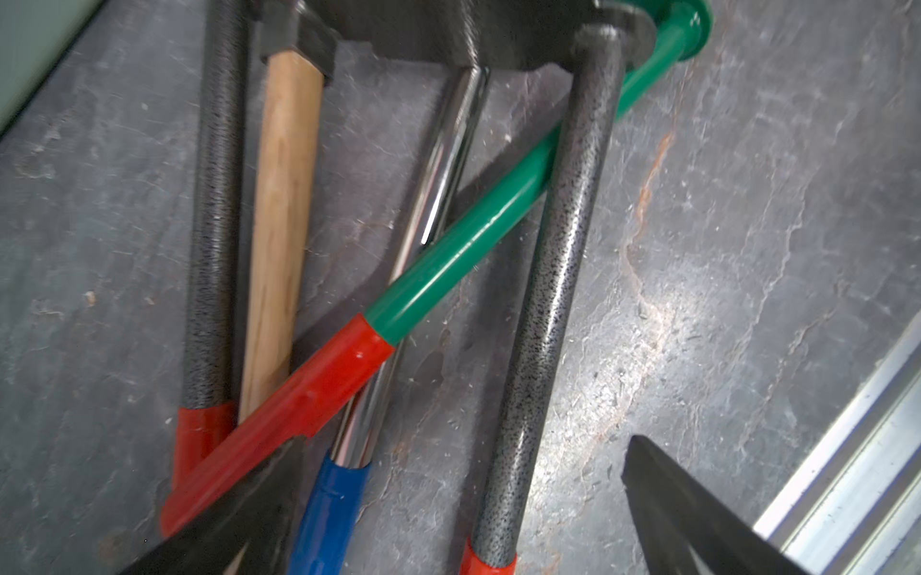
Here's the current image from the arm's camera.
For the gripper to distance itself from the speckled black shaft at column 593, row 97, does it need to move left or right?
Left.
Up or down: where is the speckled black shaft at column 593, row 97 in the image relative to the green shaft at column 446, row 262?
Up.
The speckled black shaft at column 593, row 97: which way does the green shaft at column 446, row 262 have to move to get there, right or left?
Right.
